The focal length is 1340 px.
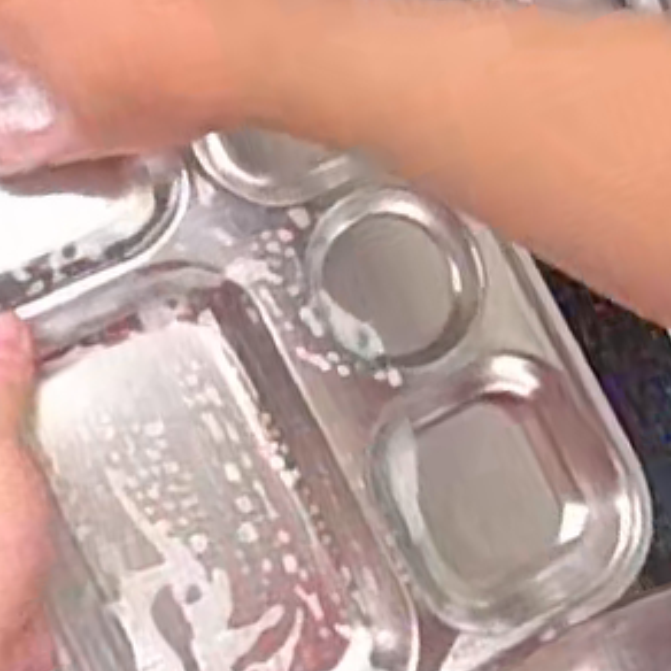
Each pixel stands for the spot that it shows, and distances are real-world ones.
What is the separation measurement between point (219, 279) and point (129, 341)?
0.041 meters

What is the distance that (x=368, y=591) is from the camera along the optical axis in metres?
0.512

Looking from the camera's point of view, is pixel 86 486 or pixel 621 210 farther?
pixel 86 486

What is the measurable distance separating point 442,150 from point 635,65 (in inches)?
2.77

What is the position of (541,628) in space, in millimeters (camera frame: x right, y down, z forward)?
(80, 114, 520)

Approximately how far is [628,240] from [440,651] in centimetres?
20.1

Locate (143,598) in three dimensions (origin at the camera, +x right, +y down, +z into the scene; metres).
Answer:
(-0.071, 0.098, 0.499)

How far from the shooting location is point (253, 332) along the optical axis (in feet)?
1.687

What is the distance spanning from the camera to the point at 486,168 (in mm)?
410

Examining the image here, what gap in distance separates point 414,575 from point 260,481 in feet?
0.228

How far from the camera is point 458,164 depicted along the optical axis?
41.6 centimetres

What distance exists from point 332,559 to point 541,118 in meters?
0.202

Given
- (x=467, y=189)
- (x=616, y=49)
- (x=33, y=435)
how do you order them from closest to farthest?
1. (x=616, y=49)
2. (x=467, y=189)
3. (x=33, y=435)

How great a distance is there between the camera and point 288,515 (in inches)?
20.32

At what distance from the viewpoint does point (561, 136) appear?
391 mm

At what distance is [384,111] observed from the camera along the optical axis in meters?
0.427

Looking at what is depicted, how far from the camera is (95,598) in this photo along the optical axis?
493 millimetres

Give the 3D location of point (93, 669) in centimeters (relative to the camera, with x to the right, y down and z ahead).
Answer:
(-8.6, 11.9, 47.7)

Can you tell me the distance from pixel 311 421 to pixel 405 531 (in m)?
0.057

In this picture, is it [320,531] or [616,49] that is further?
[320,531]

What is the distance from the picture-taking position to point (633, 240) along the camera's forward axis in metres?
0.381

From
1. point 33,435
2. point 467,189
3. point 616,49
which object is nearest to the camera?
point 616,49
